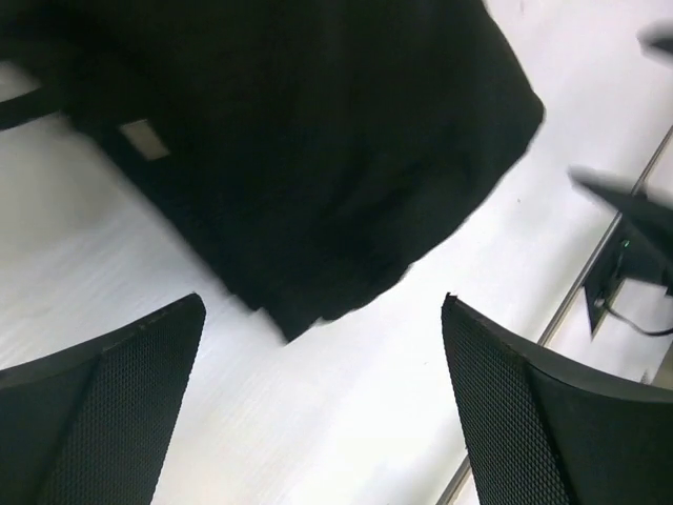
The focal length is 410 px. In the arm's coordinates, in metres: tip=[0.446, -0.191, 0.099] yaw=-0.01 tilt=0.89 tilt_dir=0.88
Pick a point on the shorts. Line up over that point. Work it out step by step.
Shorts: pixel (315, 137)
Spot straight below the gripper: (234, 262)
Offset right in the image ≈ 0.030 m
Offset up in the image ≈ 0.060 m
Image right, in the arm's axes = (cos(yaw), sin(yaw)) = (cos(-0.01), sin(-0.01)) = (1.000, -0.010)
Image up, in the arm's axes = (-sin(yaw), cos(yaw)) = (0.010, 1.000)
Move = offset right × image right + offset up × image up = 0.030 × (1.000, -0.010) + 0.060 × (0.010, 1.000) = (0.031, 0.060) m
Goal = tip + move = (0.446, -0.191) + (0.031, 0.060) = (0.477, -0.131) m
Distance to move = √(0.031² + 0.060²) = 0.068 m
Lined up already (within 0.02 m)? 0.068 ≥ 0.02, so no
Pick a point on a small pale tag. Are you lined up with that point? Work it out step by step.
Small pale tag: pixel (142, 137)
Spot straight below the gripper: (234, 262)
Offset right in the image ≈ -0.038 m
Offset up in the image ≈ 0.059 m
Image right, in the arm's axes = (cos(yaw), sin(yaw)) = (cos(-0.01), sin(-0.01)) = (1.000, -0.010)
Image up, in the arm's axes = (-sin(yaw), cos(yaw)) = (0.010, 1.000)
Move = offset right × image right + offset up × image up = -0.038 × (1.000, -0.010) + 0.059 × (0.010, 1.000) = (-0.037, 0.059) m
Goal = tip + move = (0.446, -0.191) + (-0.037, 0.059) = (0.409, -0.132) m
Distance to move = √((-0.037)² + 0.059²) = 0.070 m
Lined up (within 0.02 m)? 0.070 ≥ 0.02, so no
